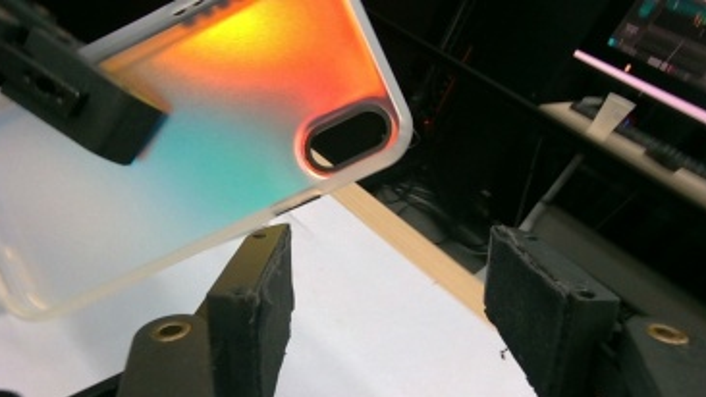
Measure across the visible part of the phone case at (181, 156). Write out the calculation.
Actual span ≈ 7.6 cm
Edge pixels: (121, 30), (222, 240)
Span in pixels = √((222 - 121)² + (240 - 30)²) = 233 px
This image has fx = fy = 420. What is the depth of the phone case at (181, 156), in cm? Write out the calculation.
Depth = focal length × actual span / span in pixels = 420 × 7.6 / 233 = 13.7 cm
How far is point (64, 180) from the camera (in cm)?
14.2
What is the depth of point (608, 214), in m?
1.590
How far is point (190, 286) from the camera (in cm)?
33.2
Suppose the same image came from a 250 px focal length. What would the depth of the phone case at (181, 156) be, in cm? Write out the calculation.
Depth = focal length × actual span / span in pixels = 250 × 7.6 / 233 = 8.2 cm
